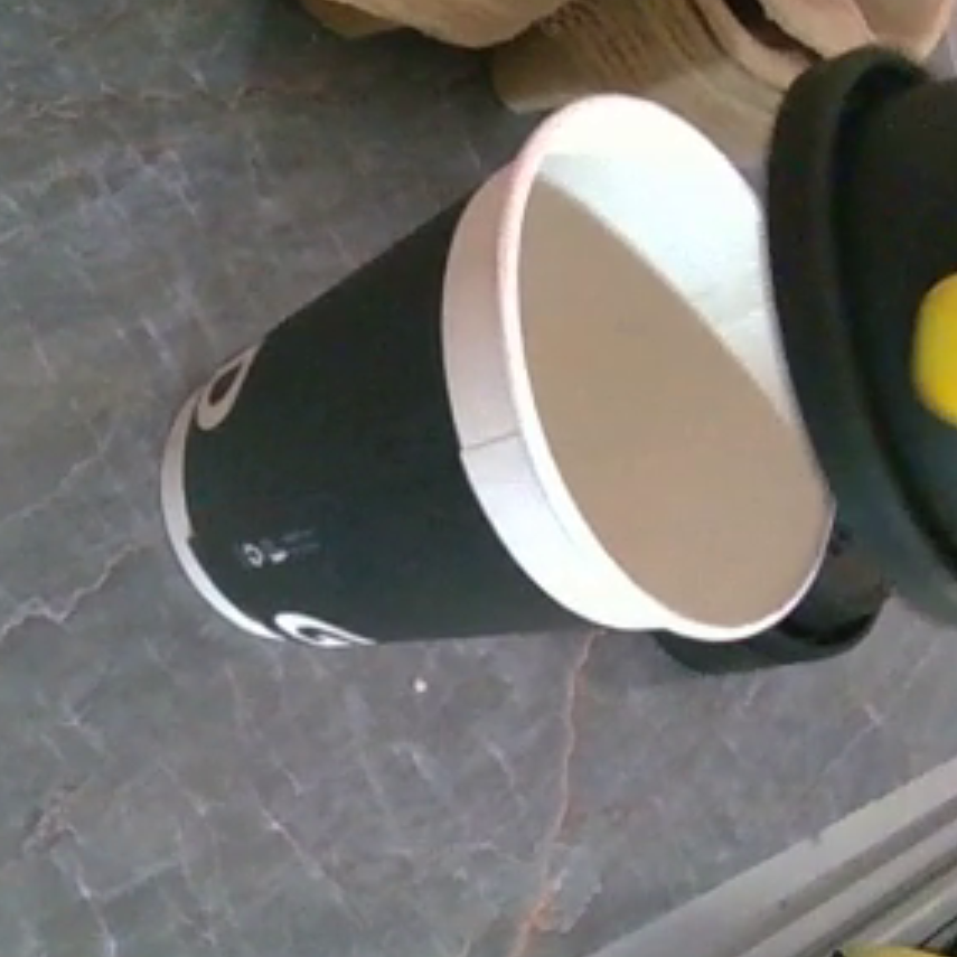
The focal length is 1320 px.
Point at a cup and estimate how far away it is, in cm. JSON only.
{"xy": [532, 428], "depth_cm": 18.3}
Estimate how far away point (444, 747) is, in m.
0.309
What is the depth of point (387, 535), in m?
0.217
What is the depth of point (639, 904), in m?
0.346
